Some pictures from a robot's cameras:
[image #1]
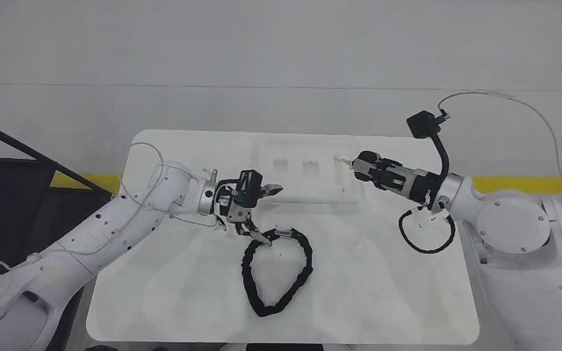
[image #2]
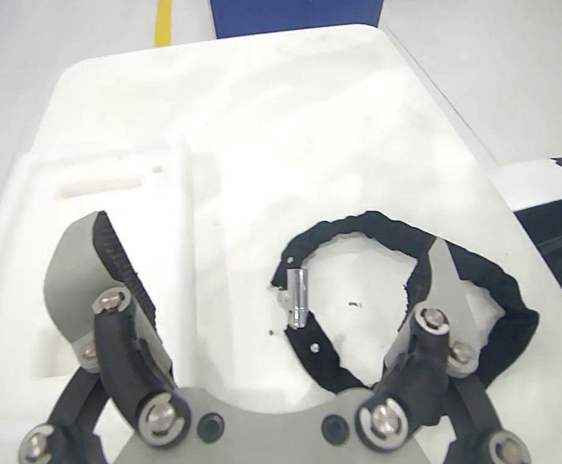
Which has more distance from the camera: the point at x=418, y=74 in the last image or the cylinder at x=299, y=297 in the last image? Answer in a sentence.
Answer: Between the cylinder at x=299, y=297 in the last image and the point at x=418, y=74 in the last image, the more distant from the lens is the point at x=418, y=74 in the last image.
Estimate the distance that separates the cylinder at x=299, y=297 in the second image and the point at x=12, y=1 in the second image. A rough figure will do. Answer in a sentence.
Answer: The actual distance between the cylinder at x=299, y=297 in the second image and the point at x=12, y=1 in the second image is close to 3.47 m.
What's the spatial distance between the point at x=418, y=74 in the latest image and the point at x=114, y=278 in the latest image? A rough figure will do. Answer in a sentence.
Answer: The actual distance between the point at x=418, y=74 in the latest image and the point at x=114, y=278 in the latest image is close to 1.85 m.
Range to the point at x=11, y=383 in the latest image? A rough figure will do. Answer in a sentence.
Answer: Looking through the camera, the point at x=11, y=383 in the latest image is about 0.22 m away.
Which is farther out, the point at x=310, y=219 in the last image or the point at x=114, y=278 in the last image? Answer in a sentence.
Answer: Between the point at x=114, y=278 in the last image and the point at x=310, y=219 in the last image, the one that lies farther from the camera is the point at x=310, y=219 in the last image.
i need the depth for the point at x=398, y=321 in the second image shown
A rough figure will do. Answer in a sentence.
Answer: The distance from the camera to the point at x=398, y=321 in the second image shown comes out to 0.27 m.
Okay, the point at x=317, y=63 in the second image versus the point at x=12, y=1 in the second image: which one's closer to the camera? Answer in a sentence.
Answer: Weighing the point at x=317, y=63 in the second image against the point at x=12, y=1 in the second image for camera distance, the nearer is the point at x=317, y=63 in the second image.
